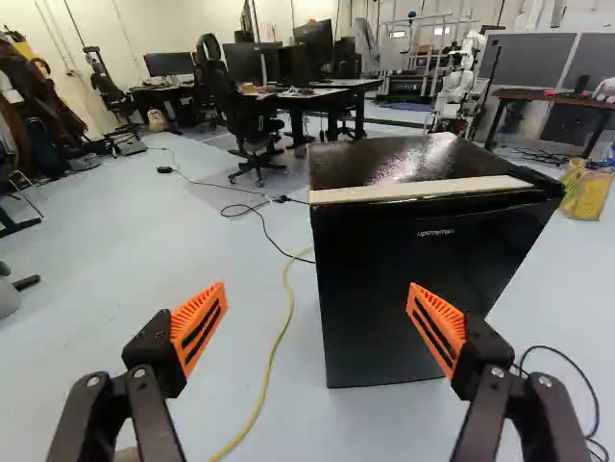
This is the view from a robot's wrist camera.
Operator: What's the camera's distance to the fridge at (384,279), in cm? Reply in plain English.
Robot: The fridge at (384,279) has a depth from the camera of 51.0cm.
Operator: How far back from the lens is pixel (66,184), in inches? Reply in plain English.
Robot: Looking through the camera, pixel (66,184) is about 113.0in away.
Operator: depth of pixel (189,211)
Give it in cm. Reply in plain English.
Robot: Pixel (189,211) sits 205.4cm from the camera.
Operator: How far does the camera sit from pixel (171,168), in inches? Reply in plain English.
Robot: Pixel (171,168) sits 114.2in from the camera.
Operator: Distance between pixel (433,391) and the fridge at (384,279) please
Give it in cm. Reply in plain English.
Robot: A string stretched from pixel (433,391) to the fridge at (384,279) would measure 64.8cm.
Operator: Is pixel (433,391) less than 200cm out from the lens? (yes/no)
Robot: yes
